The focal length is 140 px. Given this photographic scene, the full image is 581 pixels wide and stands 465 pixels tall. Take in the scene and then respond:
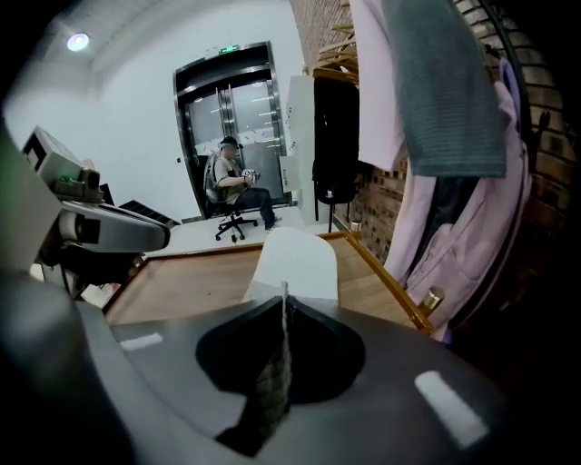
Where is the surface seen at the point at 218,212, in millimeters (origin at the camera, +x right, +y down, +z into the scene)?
(-952, -255, 1752)

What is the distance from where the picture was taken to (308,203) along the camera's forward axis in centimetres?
172.2

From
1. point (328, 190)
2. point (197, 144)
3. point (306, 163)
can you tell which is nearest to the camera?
point (328, 190)

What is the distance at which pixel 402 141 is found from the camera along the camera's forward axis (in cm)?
15.7

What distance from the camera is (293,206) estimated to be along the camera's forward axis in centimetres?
268.9

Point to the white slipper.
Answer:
(296, 263)

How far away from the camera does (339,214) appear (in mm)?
1640

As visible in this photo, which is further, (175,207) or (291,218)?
(175,207)

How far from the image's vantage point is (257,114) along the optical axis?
2.066m

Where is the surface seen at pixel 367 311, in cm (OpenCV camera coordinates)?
(11.9, 12.1, 17.1)

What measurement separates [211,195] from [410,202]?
74.49 inches

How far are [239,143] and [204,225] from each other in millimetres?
1738

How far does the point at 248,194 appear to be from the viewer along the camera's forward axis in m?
1.678

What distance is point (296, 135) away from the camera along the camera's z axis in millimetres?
1443

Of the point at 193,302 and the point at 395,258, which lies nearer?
the point at 193,302

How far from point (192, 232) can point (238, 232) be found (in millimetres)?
1055

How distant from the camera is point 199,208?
2650mm

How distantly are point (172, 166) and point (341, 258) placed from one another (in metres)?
3.415
